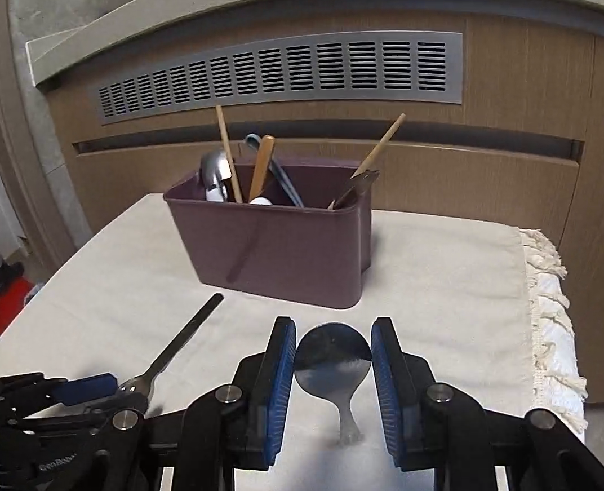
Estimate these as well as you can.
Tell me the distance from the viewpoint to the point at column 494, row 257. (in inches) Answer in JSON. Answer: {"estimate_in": 12.7}
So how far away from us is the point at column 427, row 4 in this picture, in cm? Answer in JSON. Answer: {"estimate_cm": 27.2}
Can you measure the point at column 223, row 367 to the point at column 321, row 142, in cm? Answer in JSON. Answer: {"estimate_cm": 28.4}
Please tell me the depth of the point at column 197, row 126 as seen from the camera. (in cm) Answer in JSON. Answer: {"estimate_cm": 48.1}
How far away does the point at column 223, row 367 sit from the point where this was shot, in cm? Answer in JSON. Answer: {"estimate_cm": 27.0}
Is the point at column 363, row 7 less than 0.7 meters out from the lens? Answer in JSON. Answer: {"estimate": true}
